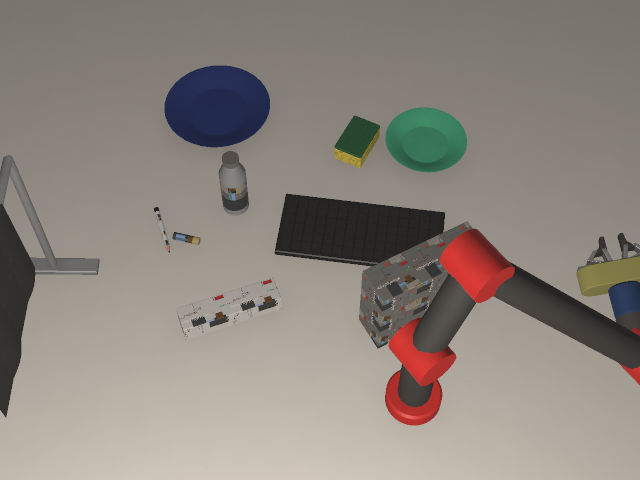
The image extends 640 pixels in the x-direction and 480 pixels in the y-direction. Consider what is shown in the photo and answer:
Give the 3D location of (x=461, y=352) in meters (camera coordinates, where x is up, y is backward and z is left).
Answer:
(-0.194, -1.752, -0.244)

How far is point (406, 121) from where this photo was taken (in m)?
2.007

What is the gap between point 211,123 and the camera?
79.32 inches

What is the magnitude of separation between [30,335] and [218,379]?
1.123 ft

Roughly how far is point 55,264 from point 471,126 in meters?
0.844

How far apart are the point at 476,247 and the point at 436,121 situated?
2.169ft

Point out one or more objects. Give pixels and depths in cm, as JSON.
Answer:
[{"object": "bottle", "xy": [233, 184], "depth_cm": 181.9}, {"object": "keyboard", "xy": [351, 230], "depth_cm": 186.5}]

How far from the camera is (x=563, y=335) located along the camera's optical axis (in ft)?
5.807

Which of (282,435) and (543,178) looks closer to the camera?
(282,435)

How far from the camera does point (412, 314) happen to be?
5.620 feet

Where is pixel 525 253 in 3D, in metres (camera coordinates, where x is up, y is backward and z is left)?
(-0.025, -1.859, -0.376)

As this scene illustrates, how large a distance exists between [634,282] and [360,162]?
56.2cm

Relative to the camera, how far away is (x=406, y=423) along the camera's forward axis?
5.492 feet

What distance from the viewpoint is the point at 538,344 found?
1.761 m

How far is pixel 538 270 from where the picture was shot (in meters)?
1.840

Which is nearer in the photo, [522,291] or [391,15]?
[522,291]

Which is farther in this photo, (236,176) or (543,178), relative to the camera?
(543,178)

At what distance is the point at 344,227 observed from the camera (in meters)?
1.869
